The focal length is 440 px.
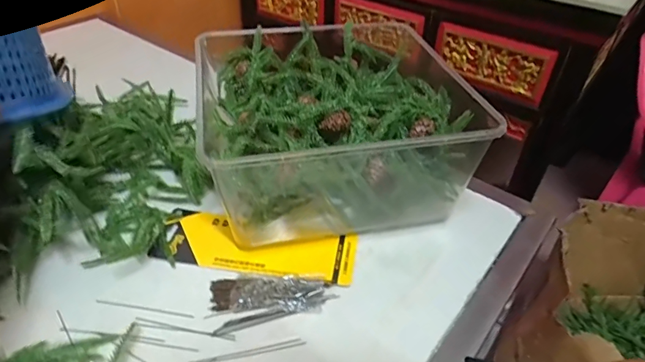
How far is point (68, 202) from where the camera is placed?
45.6cm

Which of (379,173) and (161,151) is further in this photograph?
(161,151)

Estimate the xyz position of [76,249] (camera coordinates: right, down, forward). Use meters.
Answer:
(-0.268, 0.074, 0.480)

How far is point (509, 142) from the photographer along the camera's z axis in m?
0.992

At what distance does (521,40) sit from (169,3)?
94.8cm

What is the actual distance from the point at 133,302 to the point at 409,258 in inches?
11.62

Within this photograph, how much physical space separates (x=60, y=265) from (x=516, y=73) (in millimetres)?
869

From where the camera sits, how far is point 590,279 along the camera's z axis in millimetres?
1125

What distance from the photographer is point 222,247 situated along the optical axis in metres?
0.492

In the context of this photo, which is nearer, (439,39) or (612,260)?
(439,39)

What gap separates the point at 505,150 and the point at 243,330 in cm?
80.7

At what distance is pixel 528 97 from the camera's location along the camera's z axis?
919 millimetres

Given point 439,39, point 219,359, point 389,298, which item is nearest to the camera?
point 219,359

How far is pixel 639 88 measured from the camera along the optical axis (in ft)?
3.710

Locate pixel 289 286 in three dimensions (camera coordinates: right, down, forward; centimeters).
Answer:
(-3.3, 10.5, 44.0)

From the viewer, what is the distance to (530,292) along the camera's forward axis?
35.76 inches

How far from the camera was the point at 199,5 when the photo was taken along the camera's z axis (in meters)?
1.271

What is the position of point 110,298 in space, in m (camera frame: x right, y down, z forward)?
(-0.213, 0.118, 0.443)

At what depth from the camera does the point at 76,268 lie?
46.3 cm

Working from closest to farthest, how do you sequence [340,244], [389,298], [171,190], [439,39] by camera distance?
[389,298] → [340,244] → [171,190] → [439,39]

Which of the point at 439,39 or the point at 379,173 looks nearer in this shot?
the point at 379,173

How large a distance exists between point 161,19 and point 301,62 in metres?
0.893

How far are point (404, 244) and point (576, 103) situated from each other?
650 mm
